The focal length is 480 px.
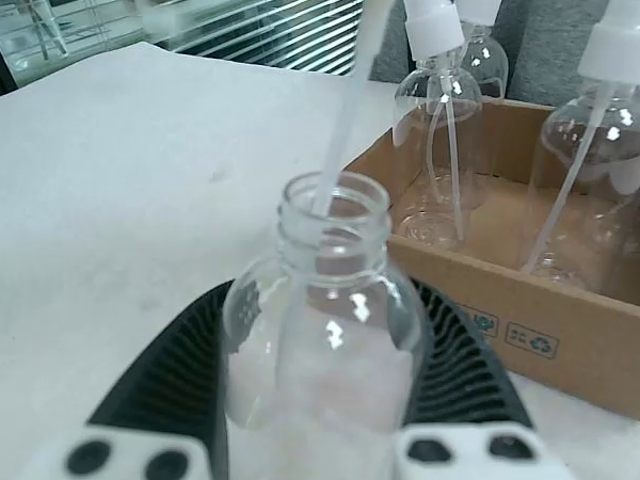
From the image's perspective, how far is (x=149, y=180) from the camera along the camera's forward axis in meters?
0.43

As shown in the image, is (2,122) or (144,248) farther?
(2,122)

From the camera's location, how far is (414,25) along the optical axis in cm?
20.4

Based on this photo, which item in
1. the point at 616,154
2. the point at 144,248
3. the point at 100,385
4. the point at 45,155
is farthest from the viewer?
the point at 45,155

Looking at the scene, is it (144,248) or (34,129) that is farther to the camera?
(34,129)

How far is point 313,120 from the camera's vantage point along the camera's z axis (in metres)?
0.51

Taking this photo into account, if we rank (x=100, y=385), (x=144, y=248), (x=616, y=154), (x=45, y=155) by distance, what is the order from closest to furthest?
(x=616, y=154) < (x=100, y=385) < (x=144, y=248) < (x=45, y=155)

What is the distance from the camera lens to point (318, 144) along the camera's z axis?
461 millimetres

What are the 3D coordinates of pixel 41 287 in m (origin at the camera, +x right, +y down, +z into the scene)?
(-0.176, 0.030, 0.308)

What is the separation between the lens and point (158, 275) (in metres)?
0.31

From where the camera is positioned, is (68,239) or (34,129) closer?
(68,239)

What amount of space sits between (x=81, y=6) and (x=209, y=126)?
0.36m

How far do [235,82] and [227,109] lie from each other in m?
0.10

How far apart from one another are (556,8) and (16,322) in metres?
0.44

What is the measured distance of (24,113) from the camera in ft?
2.03

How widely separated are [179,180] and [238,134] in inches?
4.09

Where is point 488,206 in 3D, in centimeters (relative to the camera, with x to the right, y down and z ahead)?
(11.4, -2.3, 32.3)

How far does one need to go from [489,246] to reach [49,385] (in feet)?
0.82

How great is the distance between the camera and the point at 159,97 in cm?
63.1

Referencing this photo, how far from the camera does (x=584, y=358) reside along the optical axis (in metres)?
0.18

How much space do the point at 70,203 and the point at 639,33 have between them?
1.315 ft

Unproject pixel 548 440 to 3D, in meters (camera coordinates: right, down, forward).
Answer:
(0.091, 0.080, 0.190)

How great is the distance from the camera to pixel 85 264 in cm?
32.5
